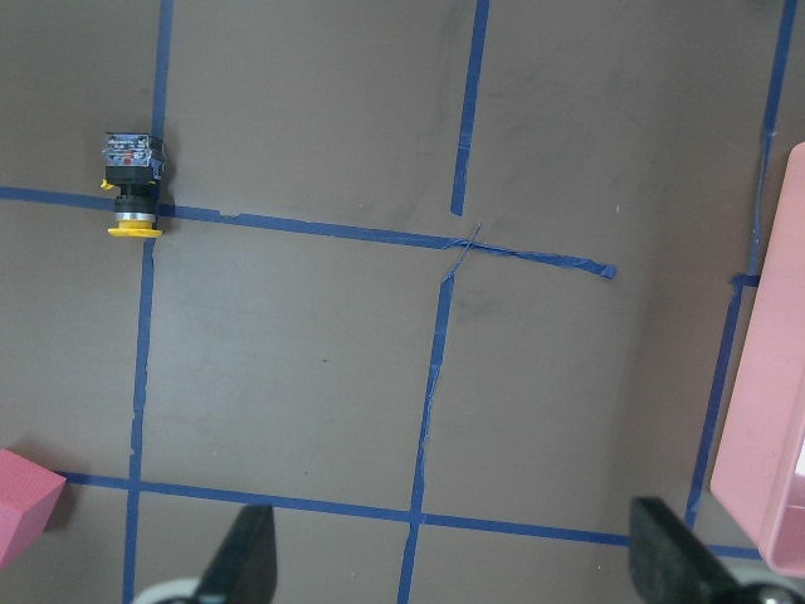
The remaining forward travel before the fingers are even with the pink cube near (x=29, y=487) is 29.2 cm.
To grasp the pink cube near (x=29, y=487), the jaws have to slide left.
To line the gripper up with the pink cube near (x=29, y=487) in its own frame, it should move 31.6 cm left and 12.1 cm down.
